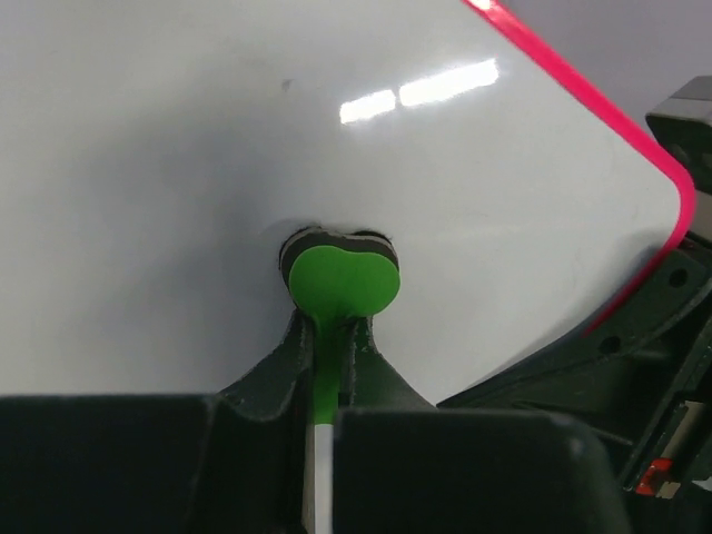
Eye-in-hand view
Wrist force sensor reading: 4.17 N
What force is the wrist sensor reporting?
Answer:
The wrist sensor is reporting 4.17 N.
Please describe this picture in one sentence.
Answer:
A dark gripper holds a green item with a rounded, two-lobed end above a glossy pale surface that has a bright pink edge.
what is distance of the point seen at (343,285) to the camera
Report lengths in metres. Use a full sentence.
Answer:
From the viewpoint of this photo, the point seen at (343,285) is 0.125 meters away.
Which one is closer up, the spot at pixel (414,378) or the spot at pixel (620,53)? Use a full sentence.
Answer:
Between the spot at pixel (414,378) and the spot at pixel (620,53), the one closer to the camera is the spot at pixel (414,378).
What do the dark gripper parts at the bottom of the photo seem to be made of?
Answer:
They seem to be made of dark plastic.
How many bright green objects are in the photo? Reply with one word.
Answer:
One
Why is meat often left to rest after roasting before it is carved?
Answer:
Resting helps the meat hold on to its juices when it is cut.
